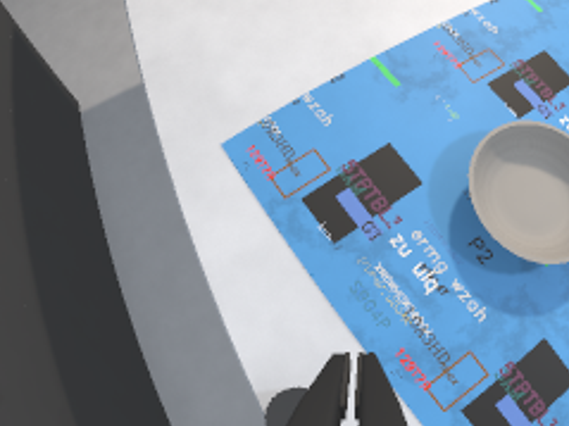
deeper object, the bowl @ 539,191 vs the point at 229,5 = point at 229,5
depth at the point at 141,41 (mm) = 351
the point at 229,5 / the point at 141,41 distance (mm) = 77
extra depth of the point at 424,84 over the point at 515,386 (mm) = 75
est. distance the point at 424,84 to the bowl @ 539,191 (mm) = 110
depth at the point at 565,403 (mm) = 223
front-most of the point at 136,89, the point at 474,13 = point at 474,13
